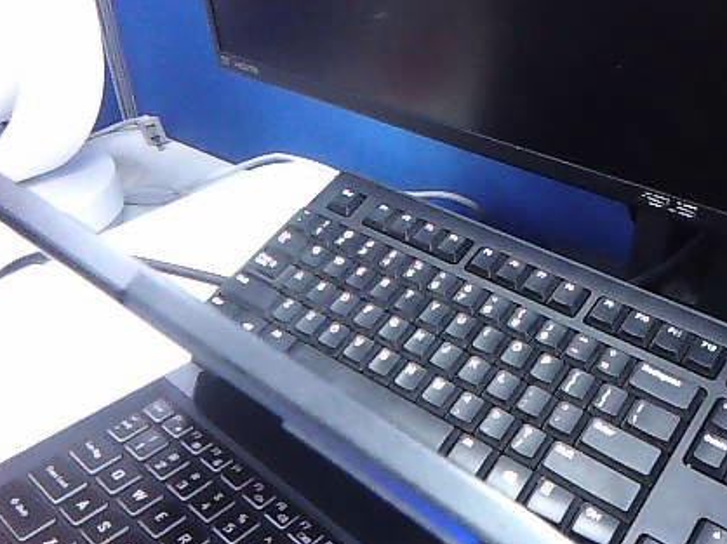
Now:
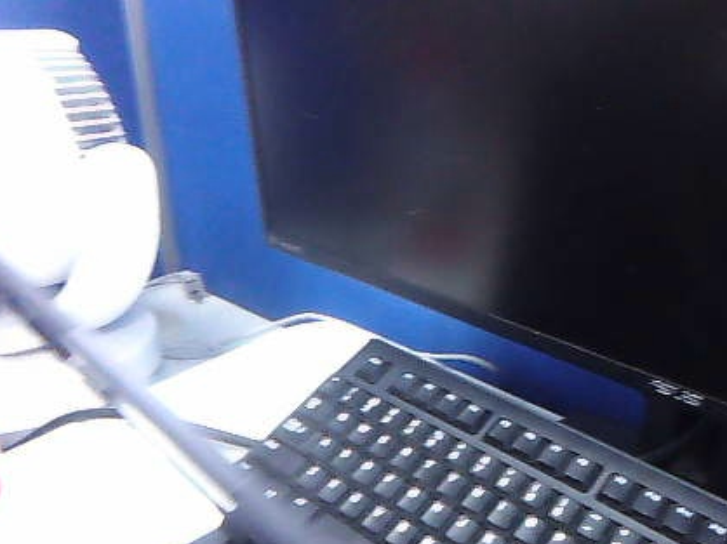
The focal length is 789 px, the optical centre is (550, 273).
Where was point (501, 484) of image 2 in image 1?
[485, 311]
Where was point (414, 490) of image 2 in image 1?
[395, 320]
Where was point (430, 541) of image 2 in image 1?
[413, 367]
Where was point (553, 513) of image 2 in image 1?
[540, 337]
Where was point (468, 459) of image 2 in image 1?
[450, 288]
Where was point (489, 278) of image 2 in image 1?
[465, 90]
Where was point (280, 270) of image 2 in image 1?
[243, 110]
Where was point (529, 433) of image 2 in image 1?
[513, 261]
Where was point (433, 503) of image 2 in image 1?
[416, 331]
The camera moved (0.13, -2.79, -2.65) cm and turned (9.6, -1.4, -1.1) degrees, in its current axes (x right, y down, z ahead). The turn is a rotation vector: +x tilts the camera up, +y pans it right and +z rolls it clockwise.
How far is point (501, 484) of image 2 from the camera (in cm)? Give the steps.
Same point in image 1: (485, 311)
Lens distortion: small
Without the rotation = (485, 311) rotated by (-9.6, 1.4, 1.1) degrees = (501, 445)
Disparity in y = 445 - 484 = -39 px
Pixels from centre = 445 - 273 = 172 px
Depth = (focal length * move down - pixels from centre * move ahead) / disparity = (789 * (-2.79) - 172 * (-2.65)) / (-39) = (-2201.31 - (-455.8)) / (-39) = -1745.51 / (-39) = 44.8 cm
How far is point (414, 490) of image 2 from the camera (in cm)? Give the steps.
Same point in image 1: (395, 320)
Lens distortion: small
Without the rotation = (395, 320) rotated by (-9.6, 1.4, 1.1) degrees = (409, 452)
Disparity in y = 452 - 490 = -38 px
Pixels from centre = 452 - 273 = 179 px
Depth = (focal length * move down - pixels from centre * move ahead) / disparity = (789 * (-2.79) - 179 * (-2.65)) / (-38) = (-2201.31 - (-474.35)) / (-38) = -1726.96 / (-38) = 45.4 cm
